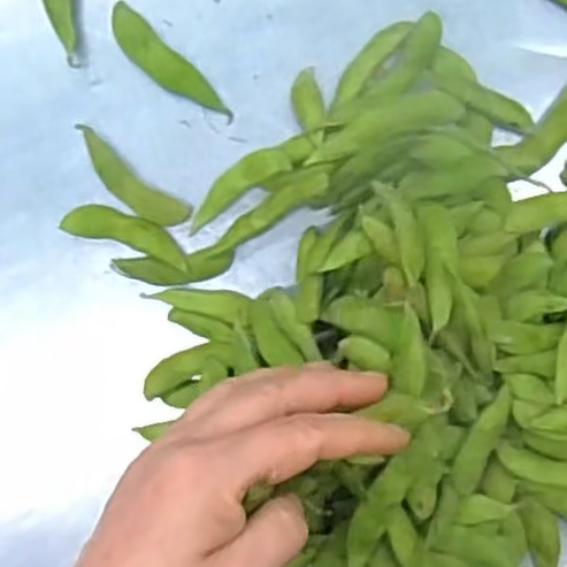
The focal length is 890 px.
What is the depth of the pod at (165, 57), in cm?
39.4
